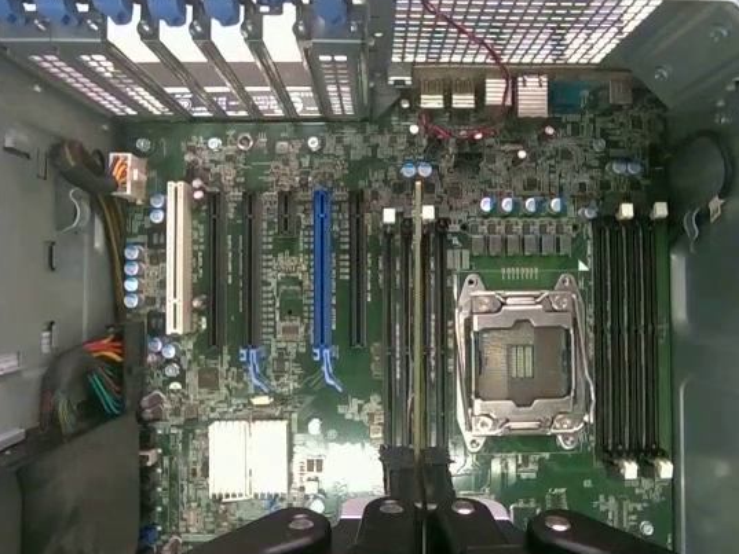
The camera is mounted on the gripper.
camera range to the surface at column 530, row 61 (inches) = 11
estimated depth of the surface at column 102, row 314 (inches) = 12
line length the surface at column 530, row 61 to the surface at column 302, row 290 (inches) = 7
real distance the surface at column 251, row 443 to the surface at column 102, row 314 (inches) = 4
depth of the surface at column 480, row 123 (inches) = 12
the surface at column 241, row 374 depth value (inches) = 13
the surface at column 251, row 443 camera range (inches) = 12
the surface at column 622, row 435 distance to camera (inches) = 12
